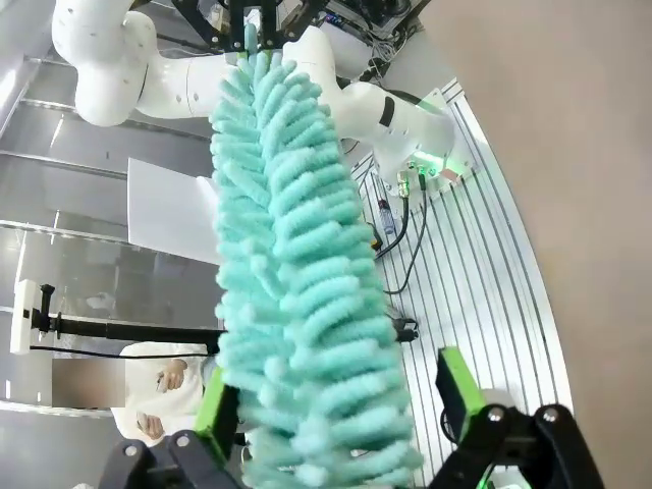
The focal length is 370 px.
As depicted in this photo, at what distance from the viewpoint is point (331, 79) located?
58.1 centimetres

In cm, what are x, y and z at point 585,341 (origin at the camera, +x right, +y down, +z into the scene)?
(31.6, 10.9, 36.0)

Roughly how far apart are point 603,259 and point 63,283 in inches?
114.31

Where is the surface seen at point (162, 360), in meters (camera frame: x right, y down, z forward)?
(-0.721, 0.474, 1.453)

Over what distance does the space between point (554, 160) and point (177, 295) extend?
278.3 cm

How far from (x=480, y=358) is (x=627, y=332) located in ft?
1.112

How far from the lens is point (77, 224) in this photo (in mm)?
2402

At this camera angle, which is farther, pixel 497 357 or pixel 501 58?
pixel 497 357

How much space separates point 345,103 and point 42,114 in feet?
10.861

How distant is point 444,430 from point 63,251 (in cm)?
275.8

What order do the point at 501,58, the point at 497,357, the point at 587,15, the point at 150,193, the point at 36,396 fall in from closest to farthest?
the point at 587,15 < the point at 501,58 < the point at 497,357 < the point at 150,193 < the point at 36,396

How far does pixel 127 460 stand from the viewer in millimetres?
82

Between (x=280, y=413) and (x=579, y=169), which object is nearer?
(x=280, y=413)

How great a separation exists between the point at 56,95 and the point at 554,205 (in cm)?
370.0

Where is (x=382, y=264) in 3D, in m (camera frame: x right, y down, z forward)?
(0.136, 0.029, 0.885)

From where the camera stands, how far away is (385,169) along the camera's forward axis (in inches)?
30.99

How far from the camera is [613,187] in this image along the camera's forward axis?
1.145ft

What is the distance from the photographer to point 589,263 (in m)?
0.371

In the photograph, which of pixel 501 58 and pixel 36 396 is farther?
pixel 36 396

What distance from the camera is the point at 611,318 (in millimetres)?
336

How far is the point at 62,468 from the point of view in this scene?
1624 mm

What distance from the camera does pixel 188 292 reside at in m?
2.798

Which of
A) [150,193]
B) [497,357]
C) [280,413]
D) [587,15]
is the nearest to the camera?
[280,413]
